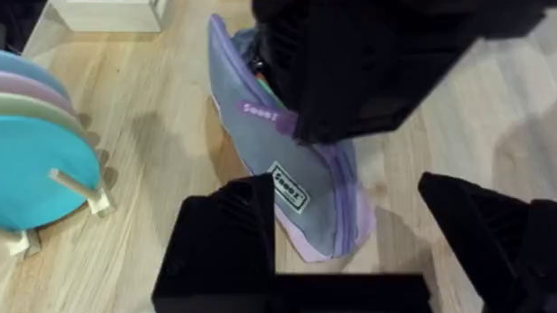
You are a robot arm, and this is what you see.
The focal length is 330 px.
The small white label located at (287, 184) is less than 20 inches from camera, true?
Yes.
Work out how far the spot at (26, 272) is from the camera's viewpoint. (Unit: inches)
11 inches.
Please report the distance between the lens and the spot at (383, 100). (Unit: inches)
4 inches.
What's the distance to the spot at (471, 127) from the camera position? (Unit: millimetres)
328 millimetres.
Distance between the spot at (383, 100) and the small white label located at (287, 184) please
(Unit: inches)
5 inches.
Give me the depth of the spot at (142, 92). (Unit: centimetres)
35 centimetres.
